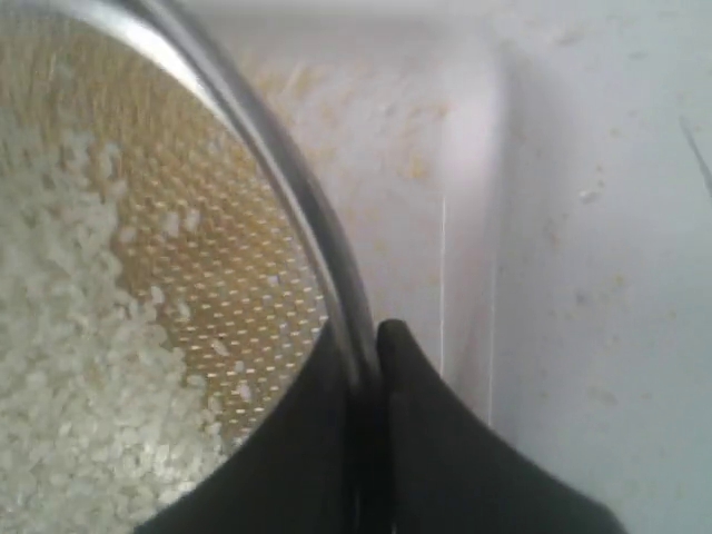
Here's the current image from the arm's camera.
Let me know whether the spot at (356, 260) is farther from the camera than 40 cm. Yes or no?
No
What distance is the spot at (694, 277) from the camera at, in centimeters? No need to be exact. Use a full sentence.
The spot at (694, 277) lies at roughly 19 cm from the camera.
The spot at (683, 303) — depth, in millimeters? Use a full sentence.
From the lens, the spot at (683, 303) is about 195 mm away.
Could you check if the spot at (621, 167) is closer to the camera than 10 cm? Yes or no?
No
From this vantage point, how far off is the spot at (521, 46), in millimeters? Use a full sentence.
The range from the camera to the spot at (521, 46) is 179 mm.
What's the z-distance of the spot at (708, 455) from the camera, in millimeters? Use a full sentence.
From where the picture was taken, the spot at (708, 455) is about 201 mm away.
